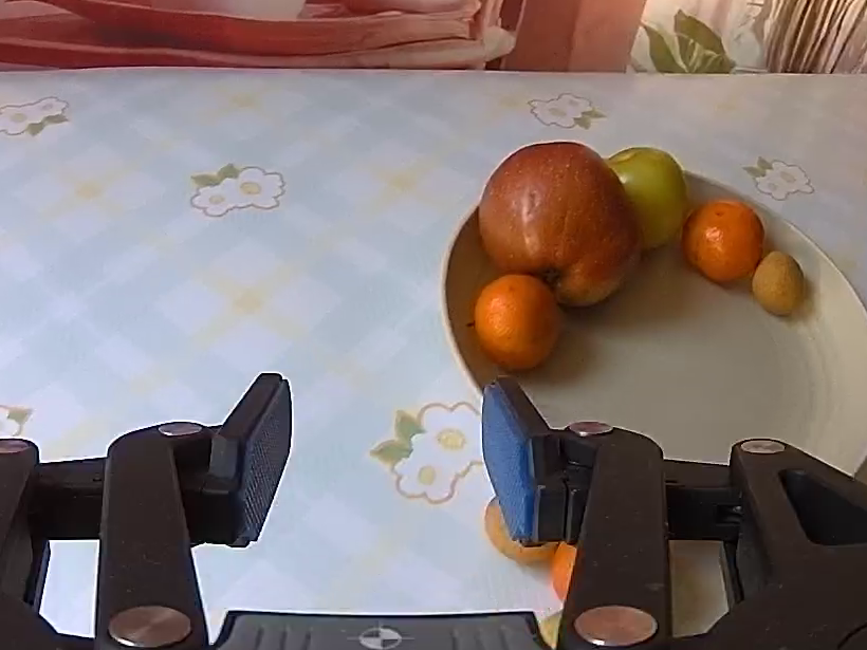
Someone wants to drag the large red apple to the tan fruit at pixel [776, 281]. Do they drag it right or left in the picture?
right
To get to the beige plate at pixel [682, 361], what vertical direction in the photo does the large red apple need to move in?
down
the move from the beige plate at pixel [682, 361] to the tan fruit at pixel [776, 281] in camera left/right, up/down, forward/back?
right: 51mm, up: 31mm, forward: 12mm
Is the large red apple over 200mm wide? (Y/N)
N
